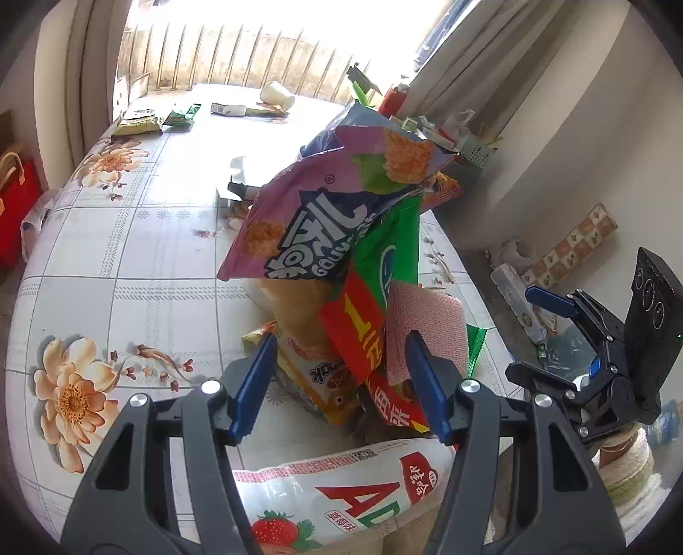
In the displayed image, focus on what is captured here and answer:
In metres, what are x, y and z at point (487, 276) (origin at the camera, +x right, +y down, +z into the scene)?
(0.810, 0.030, 1.325)

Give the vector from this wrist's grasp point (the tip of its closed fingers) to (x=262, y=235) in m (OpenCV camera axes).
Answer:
(-0.042, -0.053, 0.001)

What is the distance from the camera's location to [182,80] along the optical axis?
1356 millimetres

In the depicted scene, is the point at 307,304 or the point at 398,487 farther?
the point at 307,304

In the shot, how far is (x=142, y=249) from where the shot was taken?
0.645 ft

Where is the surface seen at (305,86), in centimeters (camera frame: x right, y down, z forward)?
(-31.8, -151.1, 174.4)

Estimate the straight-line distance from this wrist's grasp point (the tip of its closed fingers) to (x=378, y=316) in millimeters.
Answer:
35

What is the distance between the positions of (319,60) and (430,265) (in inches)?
81.44

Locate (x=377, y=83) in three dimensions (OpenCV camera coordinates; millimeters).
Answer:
(220, -1227, 1382)

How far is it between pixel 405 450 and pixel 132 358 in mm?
205

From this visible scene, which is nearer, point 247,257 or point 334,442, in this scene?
point 247,257

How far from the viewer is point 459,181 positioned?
1111mm

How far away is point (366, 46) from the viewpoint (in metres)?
1.502

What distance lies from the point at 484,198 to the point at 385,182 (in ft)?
4.469

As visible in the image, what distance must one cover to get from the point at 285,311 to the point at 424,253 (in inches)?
9.62

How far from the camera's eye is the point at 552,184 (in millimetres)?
1066

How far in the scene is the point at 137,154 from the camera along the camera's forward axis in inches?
10.29

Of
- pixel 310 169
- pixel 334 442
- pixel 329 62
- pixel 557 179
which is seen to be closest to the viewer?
pixel 310 169

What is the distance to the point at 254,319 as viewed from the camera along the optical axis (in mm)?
210

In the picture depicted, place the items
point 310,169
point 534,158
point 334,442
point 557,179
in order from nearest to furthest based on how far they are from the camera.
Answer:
point 310,169, point 334,442, point 534,158, point 557,179

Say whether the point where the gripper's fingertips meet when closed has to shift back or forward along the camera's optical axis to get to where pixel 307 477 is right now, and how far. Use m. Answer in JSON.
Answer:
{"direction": "back", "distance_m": 0.029}

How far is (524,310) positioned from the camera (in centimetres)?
118.1

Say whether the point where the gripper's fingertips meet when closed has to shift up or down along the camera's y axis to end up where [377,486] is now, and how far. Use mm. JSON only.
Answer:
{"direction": "down", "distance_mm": 85}

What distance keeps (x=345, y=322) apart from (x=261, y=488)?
0.107 m

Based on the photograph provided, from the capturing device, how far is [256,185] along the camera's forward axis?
0.259 metres

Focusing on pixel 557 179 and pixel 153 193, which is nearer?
pixel 153 193

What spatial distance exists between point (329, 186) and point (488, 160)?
131.9 centimetres
